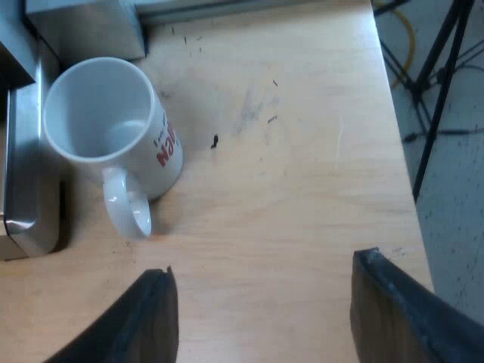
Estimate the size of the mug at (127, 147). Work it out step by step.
Physical size ≈ 12.1 cm
Edges: (67, 70), (162, 193)
Apparent size = sqrt((162 - 67)^2 + (193 - 70)^2) = 155 px
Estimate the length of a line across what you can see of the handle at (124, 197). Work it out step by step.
Physical size ≈ 5.4 cm
Edges: (116, 168), (137, 237)
Apparent size = sqrt((137 - 116)^2 + (237 - 168)^2) = 72 px
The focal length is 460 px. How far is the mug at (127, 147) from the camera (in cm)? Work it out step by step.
Distance = focal length * physical size / apparent size = 460 * 12.1 / 155 = 35.9 cm
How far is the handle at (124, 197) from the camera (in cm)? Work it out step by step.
Distance = focal length * physical size / apparent size = 460 * 5.4 / 72 = 34.5 cm
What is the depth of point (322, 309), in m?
0.364
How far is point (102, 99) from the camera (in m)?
0.367
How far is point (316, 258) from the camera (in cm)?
37.7
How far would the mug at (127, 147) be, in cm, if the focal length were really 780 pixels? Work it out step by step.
Distance = focal length * physical size / apparent size = 780 * 12.1 / 155 = 60.9 cm
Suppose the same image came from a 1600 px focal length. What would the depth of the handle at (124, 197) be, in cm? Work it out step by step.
Distance = focal length * physical size / apparent size = 1600 * 5.4 / 72 = 120.0 cm
